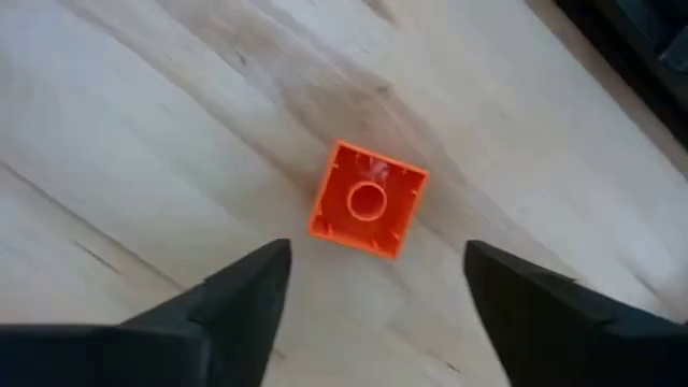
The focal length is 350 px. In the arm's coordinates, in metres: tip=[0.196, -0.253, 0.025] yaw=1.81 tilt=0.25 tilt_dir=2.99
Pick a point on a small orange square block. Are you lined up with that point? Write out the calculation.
Small orange square block: pixel (367, 201)
Spot straight below the gripper: (373, 241)
Offset right in the image ≈ -0.002 m
Offset up in the image ≈ 0.014 m
Image right, in the arm's axes = (cos(yaw), sin(yaw)) = (cos(1.81), sin(1.81)) = (-0.237, 0.972)
Image up, in the arm's axes = (-sin(yaw), cos(yaw)) = (-0.972, -0.237)
Move = offset right · image right + offset up · image up = -0.002 · (-0.237, 0.972) + 0.014 · (-0.972, -0.237) = (-0.013, -0.005) m
New position = tip + move = (0.196, -0.253) + (-0.013, -0.005) = (0.183, -0.258) m
Distance to move = √((-0.013)² + (-0.005)²) = 0.014 m
Lined up (within 0.02 m)? 0.014 < 0.02, so yes
